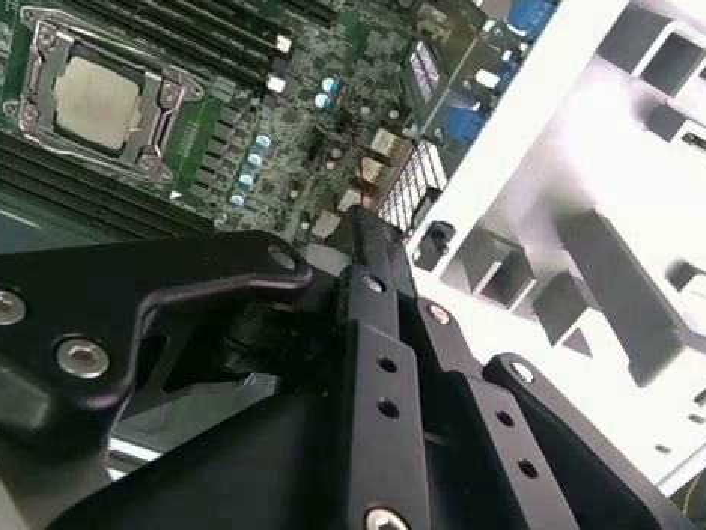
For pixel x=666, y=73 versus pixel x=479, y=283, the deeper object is pixel x=479, y=283.
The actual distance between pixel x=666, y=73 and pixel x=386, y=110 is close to 14.6 centimetres.
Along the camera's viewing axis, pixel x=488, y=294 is 37.6 centimetres out.
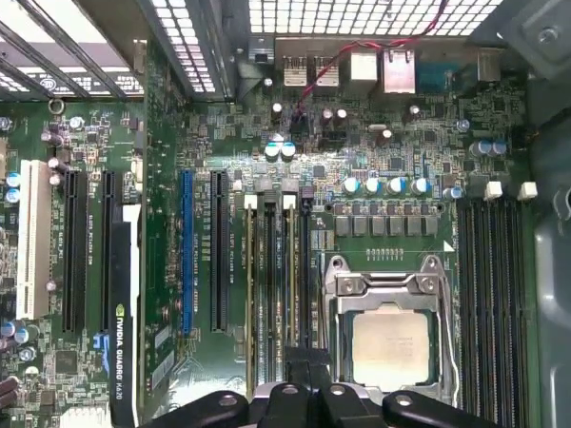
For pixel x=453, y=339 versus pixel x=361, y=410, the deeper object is pixel x=453, y=339.
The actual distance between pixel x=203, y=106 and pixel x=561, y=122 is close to 19.8 centimetres.
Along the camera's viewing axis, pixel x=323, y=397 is 11.0 centimetres out.
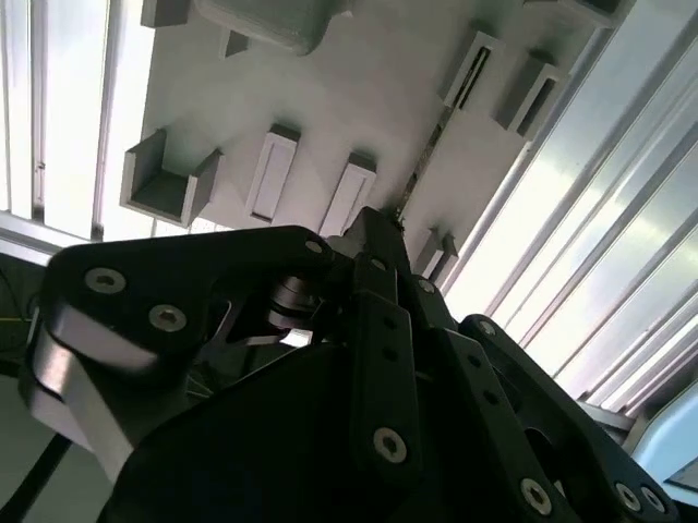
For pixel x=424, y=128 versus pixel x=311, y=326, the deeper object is pixel x=424, y=128.
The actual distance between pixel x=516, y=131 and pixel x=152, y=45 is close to 20.0 centimetres.
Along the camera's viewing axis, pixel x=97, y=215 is 28.9 centimetres out.
